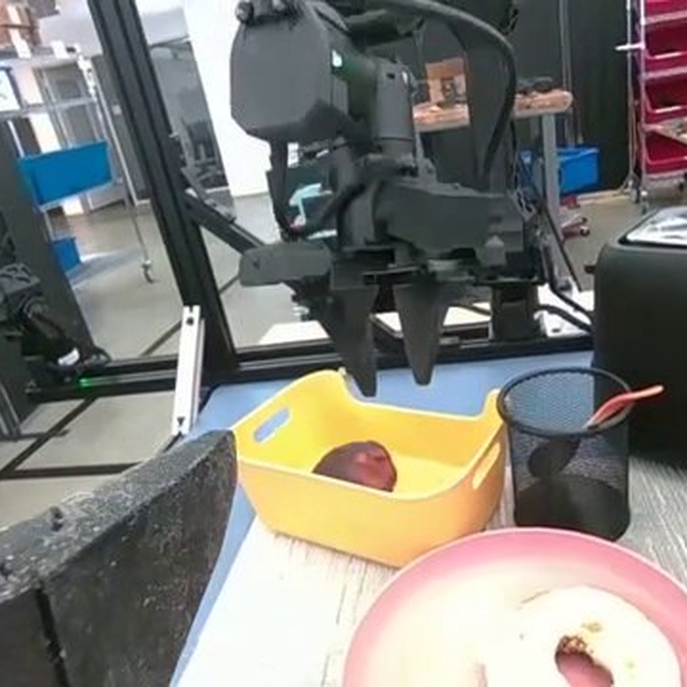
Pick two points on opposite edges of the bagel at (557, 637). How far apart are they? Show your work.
Physical span ≈ 8.7 cm
Endpoints: (497, 637), (666, 637)
Span in the image = 666 − 497 = 169 px
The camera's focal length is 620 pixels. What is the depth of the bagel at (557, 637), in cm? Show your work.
Distance = focal length × physical span ÷ span in the image = 620 × 8.7 ÷ 169 = 31.9 cm
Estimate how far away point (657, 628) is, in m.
0.319
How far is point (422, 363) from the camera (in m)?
0.427
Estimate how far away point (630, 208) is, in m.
3.572
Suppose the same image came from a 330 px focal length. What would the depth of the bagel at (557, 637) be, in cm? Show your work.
Distance = focal length × physical span ÷ span in the image = 330 × 8.7 ÷ 169 = 17.0 cm
